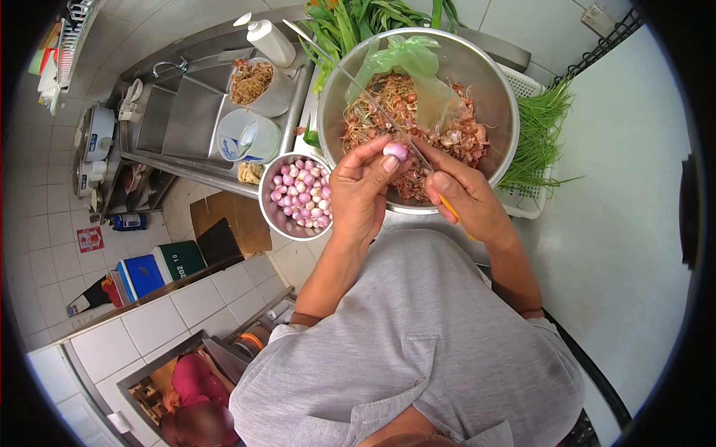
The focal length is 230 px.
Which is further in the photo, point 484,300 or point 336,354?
point 484,300

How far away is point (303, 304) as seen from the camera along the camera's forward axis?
15.26 inches

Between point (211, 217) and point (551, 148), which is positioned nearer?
point (551, 148)

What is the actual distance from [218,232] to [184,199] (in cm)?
57.1

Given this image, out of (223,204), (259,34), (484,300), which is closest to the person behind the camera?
(484,300)

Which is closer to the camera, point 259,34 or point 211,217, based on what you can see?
point 259,34

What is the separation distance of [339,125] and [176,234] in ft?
7.437

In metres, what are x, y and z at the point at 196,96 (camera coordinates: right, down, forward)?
(-0.841, -0.639, 0.938)

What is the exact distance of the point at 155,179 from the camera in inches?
62.22

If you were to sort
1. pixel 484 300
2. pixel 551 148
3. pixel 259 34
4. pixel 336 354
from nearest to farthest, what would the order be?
1. pixel 336 354
2. pixel 484 300
3. pixel 551 148
4. pixel 259 34

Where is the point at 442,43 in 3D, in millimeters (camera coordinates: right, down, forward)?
(182, -325, 322)

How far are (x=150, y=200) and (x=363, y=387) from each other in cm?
255.7

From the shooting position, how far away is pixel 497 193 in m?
0.497

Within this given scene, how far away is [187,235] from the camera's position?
1793 mm

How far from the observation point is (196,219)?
1.761 meters

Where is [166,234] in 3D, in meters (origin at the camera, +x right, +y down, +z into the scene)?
(-1.894, 0.227, 1.827)

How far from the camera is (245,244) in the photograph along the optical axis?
5.391ft

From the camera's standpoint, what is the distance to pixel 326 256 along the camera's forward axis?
325 millimetres

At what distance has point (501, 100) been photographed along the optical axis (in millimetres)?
297

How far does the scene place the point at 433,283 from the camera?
0.926ft

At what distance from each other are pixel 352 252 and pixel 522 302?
11.16 inches

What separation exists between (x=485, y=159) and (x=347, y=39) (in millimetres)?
354

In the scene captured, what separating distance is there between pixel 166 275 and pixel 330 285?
1.727 metres
